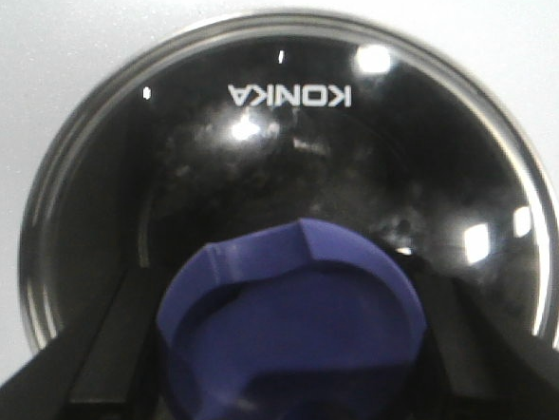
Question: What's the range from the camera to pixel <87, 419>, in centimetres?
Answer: Around 7.4 cm.

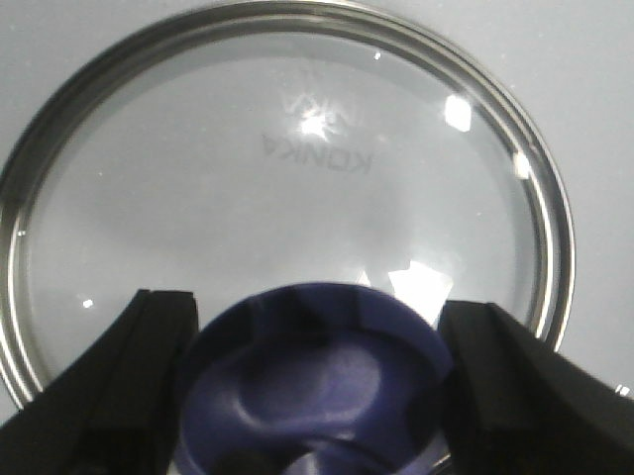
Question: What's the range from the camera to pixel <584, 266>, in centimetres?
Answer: Around 16.9 cm.

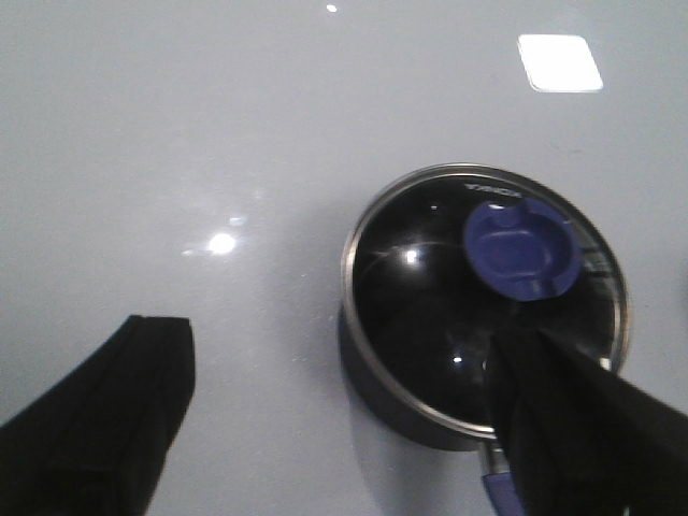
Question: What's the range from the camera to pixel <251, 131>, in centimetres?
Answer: Around 46.9 cm.

